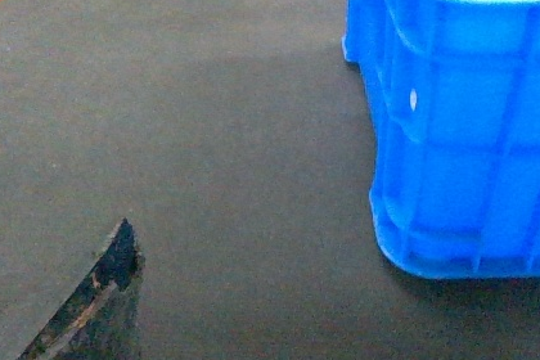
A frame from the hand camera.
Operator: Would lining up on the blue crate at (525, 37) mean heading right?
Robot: yes
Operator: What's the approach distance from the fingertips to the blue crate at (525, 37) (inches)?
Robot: 4.9in
